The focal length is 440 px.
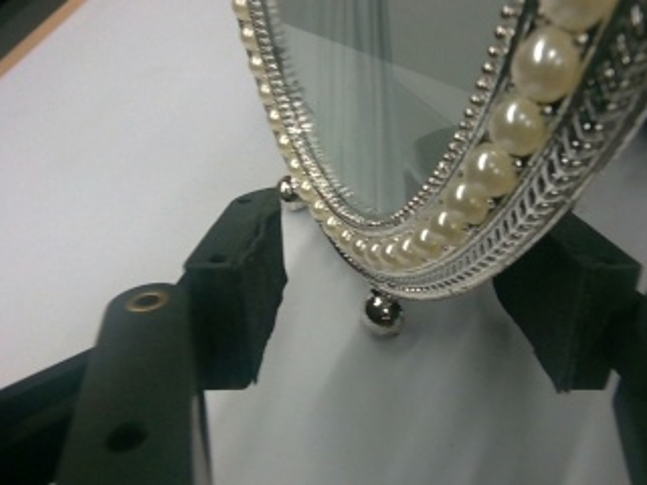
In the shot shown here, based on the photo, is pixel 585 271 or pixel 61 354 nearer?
pixel 585 271

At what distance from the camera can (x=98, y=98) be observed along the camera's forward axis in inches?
9.91

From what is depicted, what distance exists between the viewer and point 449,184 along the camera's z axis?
0.208 feet

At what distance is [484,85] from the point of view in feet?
0.182

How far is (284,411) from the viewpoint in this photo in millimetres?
120

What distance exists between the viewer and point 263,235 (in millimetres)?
92

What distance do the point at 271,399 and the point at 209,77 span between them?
0.535 feet

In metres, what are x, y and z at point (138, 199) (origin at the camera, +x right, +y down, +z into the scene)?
(-0.077, -0.018, 0.190)

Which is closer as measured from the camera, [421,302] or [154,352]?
[154,352]

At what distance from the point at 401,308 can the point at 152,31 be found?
0.244m

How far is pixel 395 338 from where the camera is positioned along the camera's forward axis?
4.66 inches

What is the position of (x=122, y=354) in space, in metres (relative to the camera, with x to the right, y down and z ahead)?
(-0.028, 0.016, 0.064)

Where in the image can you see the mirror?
(459, 182)

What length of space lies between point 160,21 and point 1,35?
64.91 inches

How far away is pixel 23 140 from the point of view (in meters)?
0.256

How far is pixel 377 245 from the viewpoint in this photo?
0.085 m

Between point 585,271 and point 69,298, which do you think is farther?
point 69,298

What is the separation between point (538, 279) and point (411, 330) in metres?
0.044
